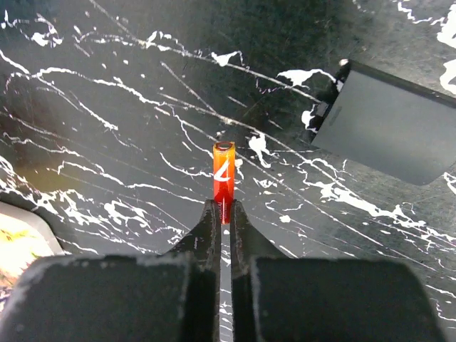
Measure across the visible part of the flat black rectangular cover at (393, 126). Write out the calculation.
Real size ≈ 4.1 cm
Endpoints: (377, 169), (411, 82)
Apparent size = √((411 - 377)² + (169 - 82)²) = 93 px
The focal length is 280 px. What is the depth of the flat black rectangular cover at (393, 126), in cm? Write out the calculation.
Depth = focal length × real size / apparent size = 280 × 4.1 / 93 = 12.3 cm
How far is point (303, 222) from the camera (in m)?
0.174
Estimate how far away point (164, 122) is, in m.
0.158
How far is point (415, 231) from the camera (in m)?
0.152
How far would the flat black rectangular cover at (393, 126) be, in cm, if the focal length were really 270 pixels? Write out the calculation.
Depth = focal length × real size / apparent size = 270 × 4.1 / 93 = 11.9 cm
